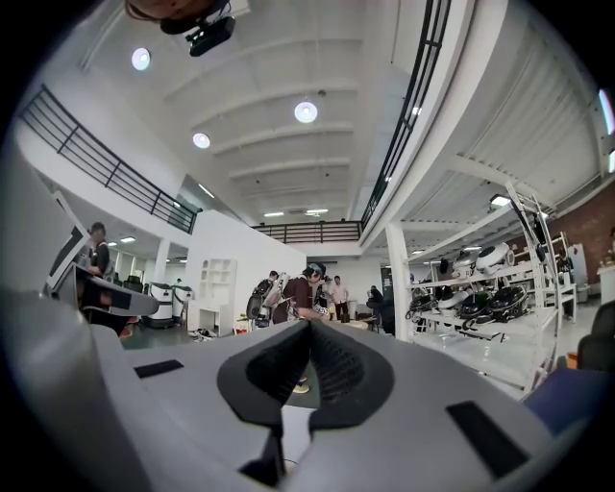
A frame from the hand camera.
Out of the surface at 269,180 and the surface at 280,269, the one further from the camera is the surface at 269,180.
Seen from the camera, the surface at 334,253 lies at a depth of 5.64 meters.
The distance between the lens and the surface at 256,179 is 7.22 meters.
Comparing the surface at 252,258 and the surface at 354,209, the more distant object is the surface at 354,209.
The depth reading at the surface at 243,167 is 6.45 meters.
